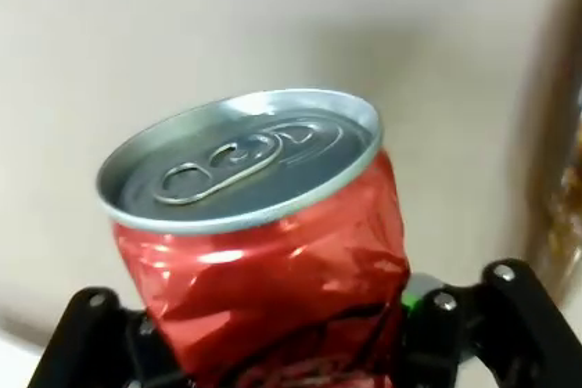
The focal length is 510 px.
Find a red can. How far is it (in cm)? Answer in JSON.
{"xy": [252, 205], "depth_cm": 9.3}
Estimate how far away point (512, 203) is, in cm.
23.2
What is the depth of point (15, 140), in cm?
26.2
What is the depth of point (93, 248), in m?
0.273
